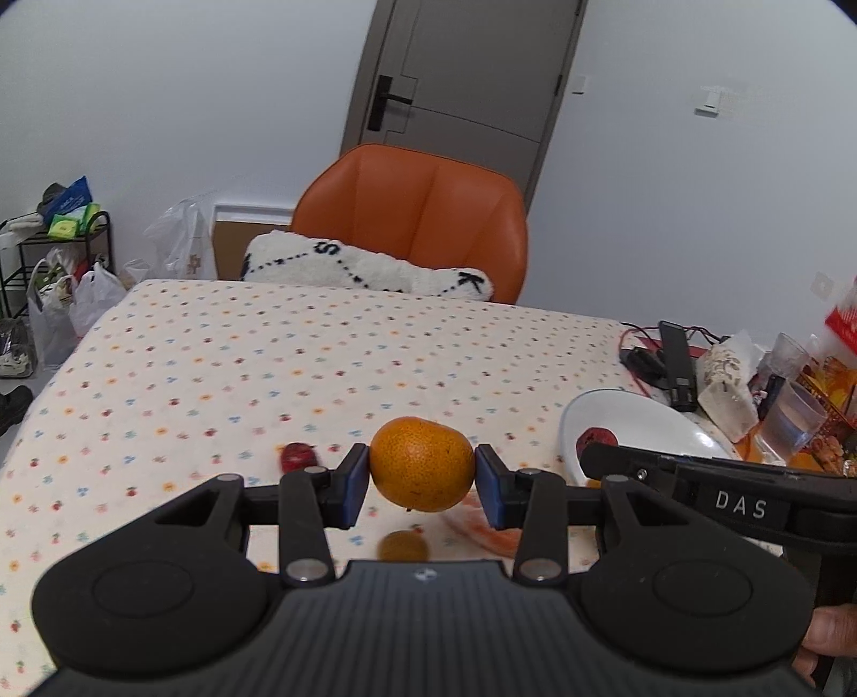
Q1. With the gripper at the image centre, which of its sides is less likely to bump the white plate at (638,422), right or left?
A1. left

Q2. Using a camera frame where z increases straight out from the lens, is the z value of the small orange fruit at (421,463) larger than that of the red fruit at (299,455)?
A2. no

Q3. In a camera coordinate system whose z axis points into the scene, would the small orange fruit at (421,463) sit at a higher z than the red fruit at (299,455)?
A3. no

